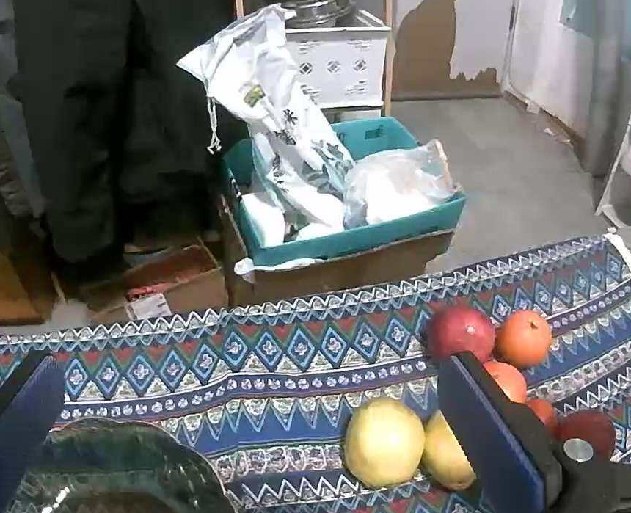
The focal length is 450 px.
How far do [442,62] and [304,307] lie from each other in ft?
5.26

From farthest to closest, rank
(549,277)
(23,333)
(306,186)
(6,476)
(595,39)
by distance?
(595,39) > (23,333) > (306,186) > (549,277) > (6,476)

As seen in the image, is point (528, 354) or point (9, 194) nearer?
point (528, 354)

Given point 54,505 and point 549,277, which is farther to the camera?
point 549,277

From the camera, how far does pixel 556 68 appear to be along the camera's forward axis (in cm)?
157.8

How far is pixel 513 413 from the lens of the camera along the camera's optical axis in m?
0.09

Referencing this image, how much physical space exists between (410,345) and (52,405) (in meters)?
0.43

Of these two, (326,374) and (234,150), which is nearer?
(326,374)

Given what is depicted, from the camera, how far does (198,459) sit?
0.33m

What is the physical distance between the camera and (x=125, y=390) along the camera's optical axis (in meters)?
0.42

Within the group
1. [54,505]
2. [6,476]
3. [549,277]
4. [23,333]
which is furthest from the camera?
[23,333]

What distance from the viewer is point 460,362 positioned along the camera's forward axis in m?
0.10

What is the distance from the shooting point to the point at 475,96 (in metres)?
1.87

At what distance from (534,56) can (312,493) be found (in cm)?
192.5

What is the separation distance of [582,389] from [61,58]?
73.2 centimetres

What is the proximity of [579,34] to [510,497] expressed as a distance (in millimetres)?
1916

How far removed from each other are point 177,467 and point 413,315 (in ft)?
0.97

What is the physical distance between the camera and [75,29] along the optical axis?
0.44m

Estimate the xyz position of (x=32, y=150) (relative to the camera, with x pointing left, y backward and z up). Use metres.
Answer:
(0.371, -0.498, 0.137)

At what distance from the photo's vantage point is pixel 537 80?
5.548 feet

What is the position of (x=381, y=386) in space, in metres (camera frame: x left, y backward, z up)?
(-0.070, -0.445, -0.132)

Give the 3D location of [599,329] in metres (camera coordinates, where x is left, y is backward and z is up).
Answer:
(-0.373, -0.498, -0.100)

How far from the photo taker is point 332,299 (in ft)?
1.64
